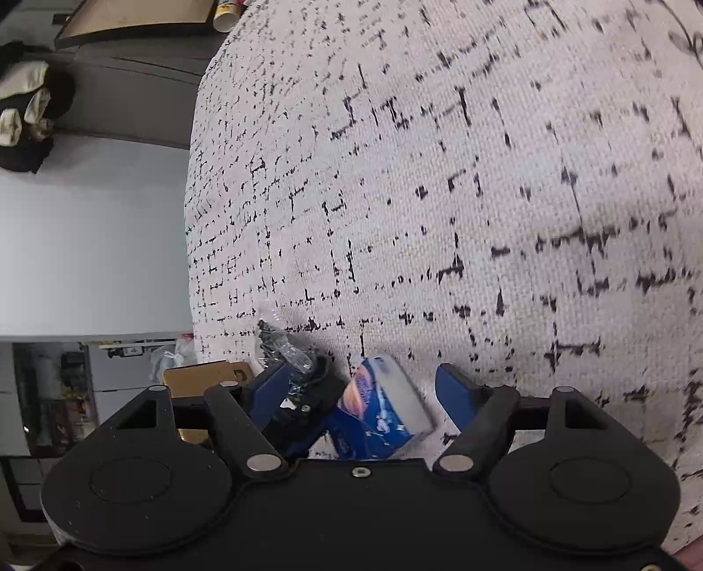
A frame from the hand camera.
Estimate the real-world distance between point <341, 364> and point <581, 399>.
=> 16.5 centimeters
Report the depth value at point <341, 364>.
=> 22.0 centimeters
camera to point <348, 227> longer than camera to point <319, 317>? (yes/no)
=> No
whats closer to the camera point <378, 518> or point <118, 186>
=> Point <378, 518>
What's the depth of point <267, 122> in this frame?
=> 28.6 centimeters
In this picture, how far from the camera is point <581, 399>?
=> 7.5 centimeters
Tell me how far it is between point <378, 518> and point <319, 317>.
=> 19.5 centimeters
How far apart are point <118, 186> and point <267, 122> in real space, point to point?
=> 132.3 centimeters
